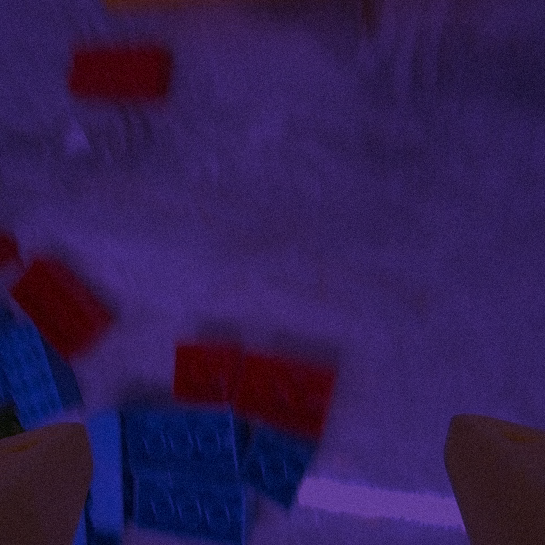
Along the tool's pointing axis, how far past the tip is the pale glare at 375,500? Something like 87 mm.
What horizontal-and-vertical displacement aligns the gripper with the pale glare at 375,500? That's 58 mm to the right and 132 mm down.
